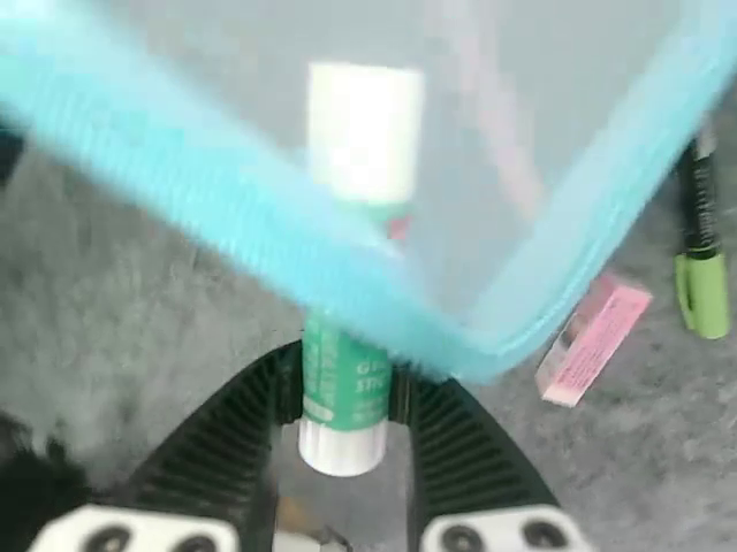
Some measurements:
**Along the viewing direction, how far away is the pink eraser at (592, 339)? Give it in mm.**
Approx. 215 mm

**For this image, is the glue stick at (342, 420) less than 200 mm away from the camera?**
Yes

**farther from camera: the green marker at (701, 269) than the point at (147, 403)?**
No

